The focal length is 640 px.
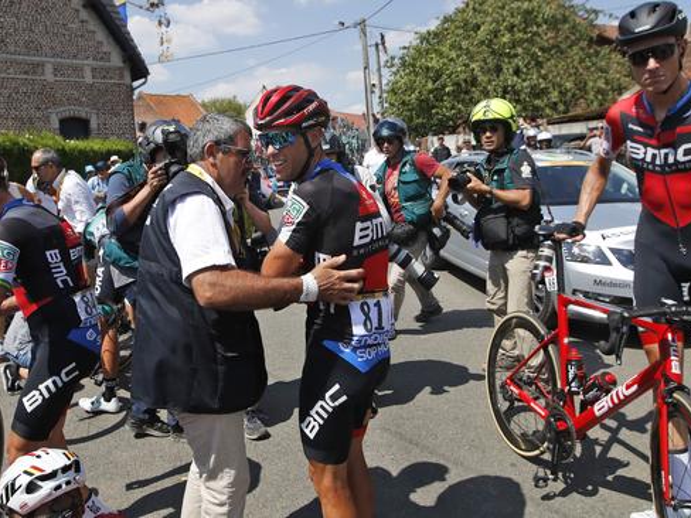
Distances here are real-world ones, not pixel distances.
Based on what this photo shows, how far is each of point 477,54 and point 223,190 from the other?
95.1ft

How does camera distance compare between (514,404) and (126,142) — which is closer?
(514,404)

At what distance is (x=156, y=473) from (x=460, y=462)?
1856 millimetres

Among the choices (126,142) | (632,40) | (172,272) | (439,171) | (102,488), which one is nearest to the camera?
(172,272)

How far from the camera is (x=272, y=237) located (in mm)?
3810

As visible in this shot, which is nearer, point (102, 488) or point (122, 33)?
point (102, 488)

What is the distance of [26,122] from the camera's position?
807 inches

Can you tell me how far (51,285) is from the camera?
2.90 m

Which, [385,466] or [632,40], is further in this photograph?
[385,466]

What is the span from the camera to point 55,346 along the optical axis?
9.48ft

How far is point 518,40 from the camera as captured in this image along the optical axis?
1133 inches

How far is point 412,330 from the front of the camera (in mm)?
6739

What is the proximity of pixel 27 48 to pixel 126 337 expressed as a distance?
17.3 metres

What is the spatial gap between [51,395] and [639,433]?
11.0 feet

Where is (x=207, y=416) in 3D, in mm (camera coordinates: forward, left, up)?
(2305, 504, -576)

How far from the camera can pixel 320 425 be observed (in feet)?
7.34

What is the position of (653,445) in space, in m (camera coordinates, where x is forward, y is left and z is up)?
(2.65, -1.25, -0.76)

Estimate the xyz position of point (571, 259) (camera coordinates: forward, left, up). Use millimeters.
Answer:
(5824, -2033, -6)

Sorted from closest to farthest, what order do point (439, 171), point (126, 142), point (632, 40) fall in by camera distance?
point (632, 40) → point (439, 171) → point (126, 142)

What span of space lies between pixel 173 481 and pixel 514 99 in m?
28.0

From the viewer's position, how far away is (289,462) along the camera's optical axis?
395 centimetres

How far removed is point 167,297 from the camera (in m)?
2.27

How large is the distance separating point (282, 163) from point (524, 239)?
281cm
